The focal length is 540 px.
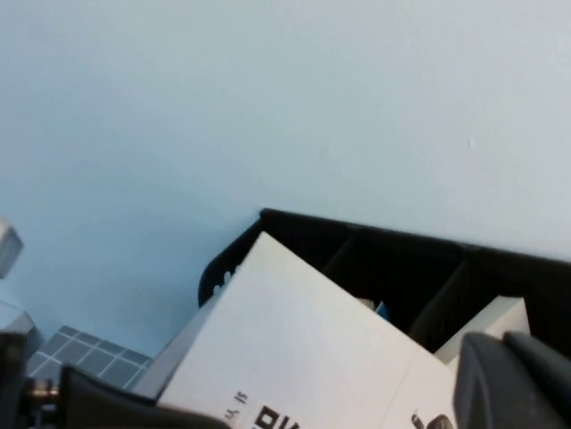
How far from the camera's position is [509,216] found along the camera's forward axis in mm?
346

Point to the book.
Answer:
(293, 349)

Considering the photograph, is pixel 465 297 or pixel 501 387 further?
pixel 465 297

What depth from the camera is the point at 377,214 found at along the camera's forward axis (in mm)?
397

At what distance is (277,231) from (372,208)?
0.087m

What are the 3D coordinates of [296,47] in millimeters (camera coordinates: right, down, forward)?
(8, -114, 348)

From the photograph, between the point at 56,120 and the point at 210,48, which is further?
the point at 56,120

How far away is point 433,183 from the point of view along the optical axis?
360 mm

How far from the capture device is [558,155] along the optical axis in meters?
0.309

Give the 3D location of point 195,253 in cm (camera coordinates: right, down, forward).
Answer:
(-8.6, 2.7, 52.8)

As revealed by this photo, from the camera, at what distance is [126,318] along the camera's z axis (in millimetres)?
666

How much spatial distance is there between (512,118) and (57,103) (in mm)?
376

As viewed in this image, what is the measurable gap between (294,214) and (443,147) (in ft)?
0.447

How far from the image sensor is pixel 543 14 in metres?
0.270

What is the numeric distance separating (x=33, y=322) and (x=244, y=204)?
48.2 centimetres

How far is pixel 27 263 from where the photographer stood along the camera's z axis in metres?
0.685

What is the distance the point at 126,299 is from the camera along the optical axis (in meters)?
0.638
